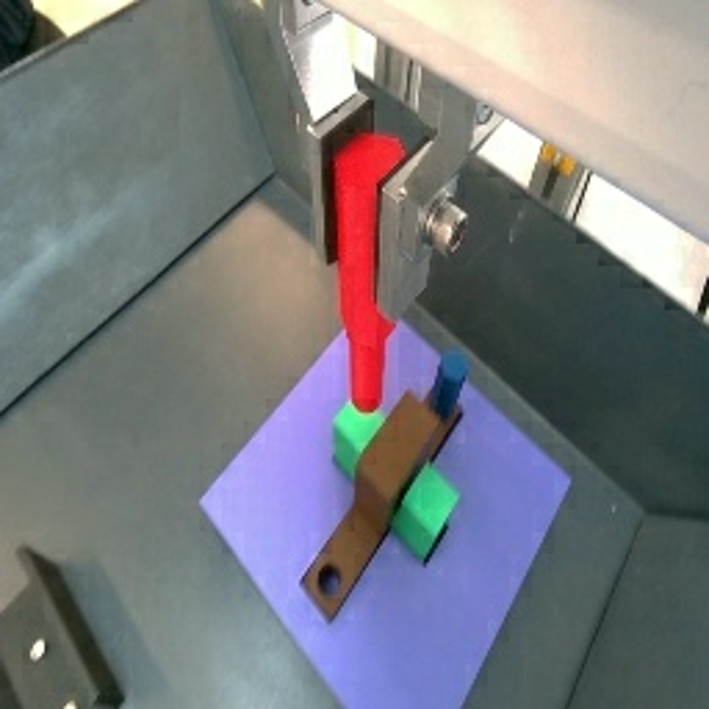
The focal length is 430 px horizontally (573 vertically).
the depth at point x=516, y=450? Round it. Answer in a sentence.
From where the picture was taken, point x=516, y=450 is about 39 cm away.
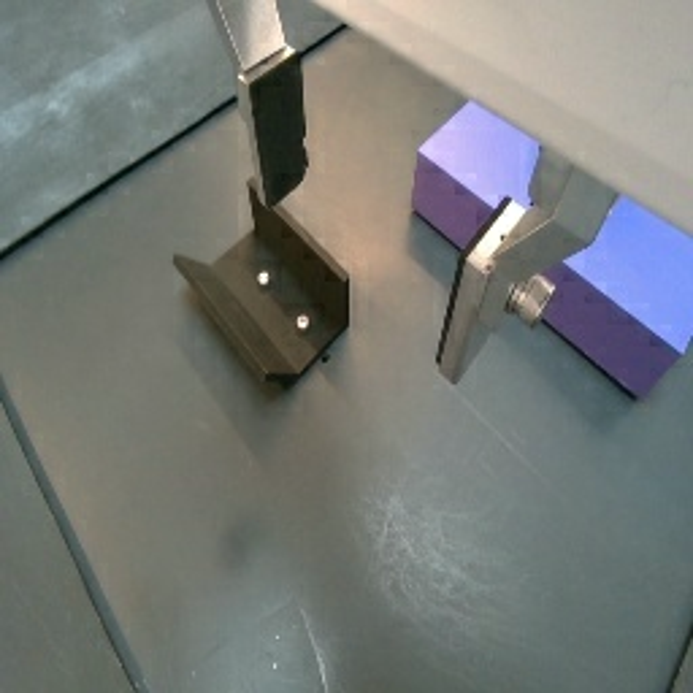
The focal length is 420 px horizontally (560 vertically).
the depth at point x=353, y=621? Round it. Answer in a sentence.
From where the picture was taken, point x=353, y=621 is about 26 cm away.
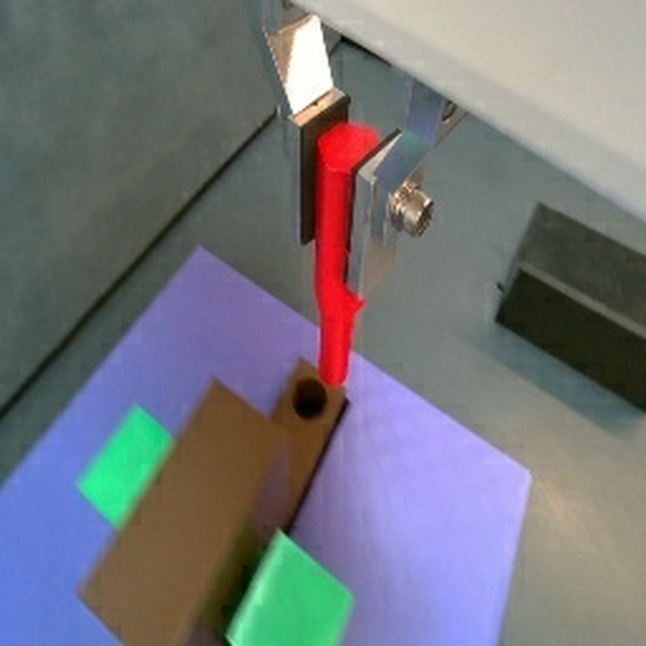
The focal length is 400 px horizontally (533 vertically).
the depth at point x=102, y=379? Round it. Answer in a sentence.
From where the picture was taken, point x=102, y=379 is about 22 cm away.
